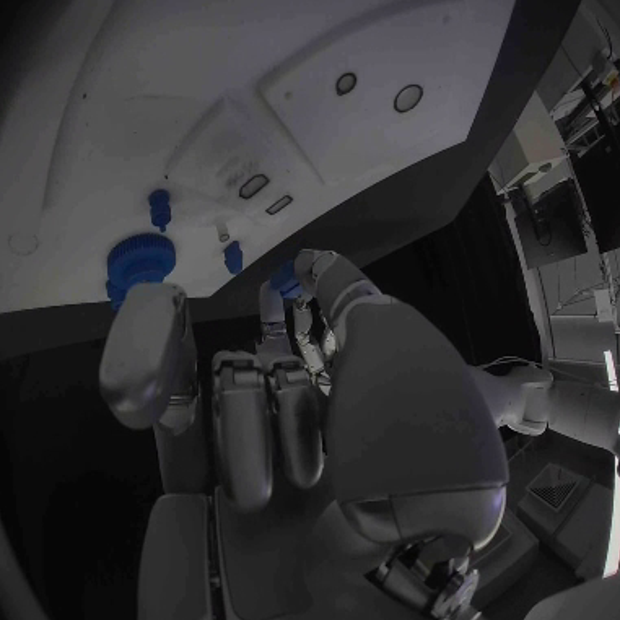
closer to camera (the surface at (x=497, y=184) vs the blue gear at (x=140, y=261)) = blue gear at (x=140, y=261)
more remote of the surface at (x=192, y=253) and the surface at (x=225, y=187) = surface at (x=192, y=253)
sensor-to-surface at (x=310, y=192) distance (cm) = 19.9
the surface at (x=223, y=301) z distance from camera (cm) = 39.5
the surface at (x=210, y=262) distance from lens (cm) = 24.1
